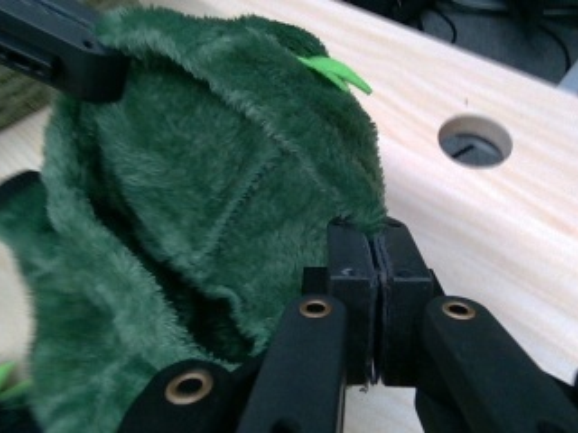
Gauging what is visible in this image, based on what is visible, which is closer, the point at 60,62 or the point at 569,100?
the point at 60,62

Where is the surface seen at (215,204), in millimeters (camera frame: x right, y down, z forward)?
(-24, -4, 137)

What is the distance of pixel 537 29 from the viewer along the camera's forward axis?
4.373 ft

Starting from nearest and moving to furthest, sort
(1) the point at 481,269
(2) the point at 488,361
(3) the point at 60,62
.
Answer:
(2) the point at 488,361
(3) the point at 60,62
(1) the point at 481,269

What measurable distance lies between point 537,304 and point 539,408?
0.184 metres

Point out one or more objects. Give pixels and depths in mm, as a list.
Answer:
- green plush garment [214, 181]: 138 mm

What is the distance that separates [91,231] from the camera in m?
0.134

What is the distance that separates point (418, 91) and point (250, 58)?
0.219 meters

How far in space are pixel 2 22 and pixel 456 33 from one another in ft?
5.139

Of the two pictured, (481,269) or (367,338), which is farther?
(481,269)

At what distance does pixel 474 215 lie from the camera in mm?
231

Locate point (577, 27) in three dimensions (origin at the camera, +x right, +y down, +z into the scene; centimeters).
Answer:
(103.7, -68.1, 131.4)

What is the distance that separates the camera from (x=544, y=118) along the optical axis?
265 mm

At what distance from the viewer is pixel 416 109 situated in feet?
0.940

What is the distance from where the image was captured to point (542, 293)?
0.200 m

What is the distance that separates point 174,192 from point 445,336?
0.106 metres

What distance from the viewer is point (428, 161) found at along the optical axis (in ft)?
0.846

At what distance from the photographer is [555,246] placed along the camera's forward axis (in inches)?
8.37
